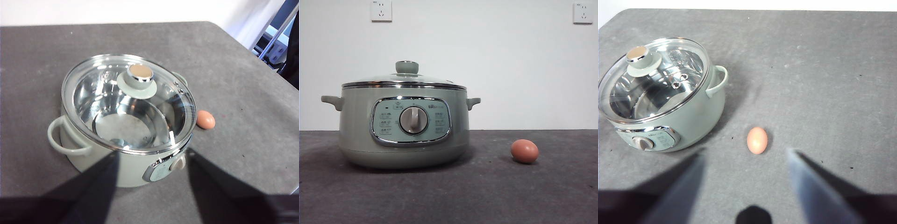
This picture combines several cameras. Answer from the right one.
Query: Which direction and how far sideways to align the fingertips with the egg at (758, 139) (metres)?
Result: right 0.013 m
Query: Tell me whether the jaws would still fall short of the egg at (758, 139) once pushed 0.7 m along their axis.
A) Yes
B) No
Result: B
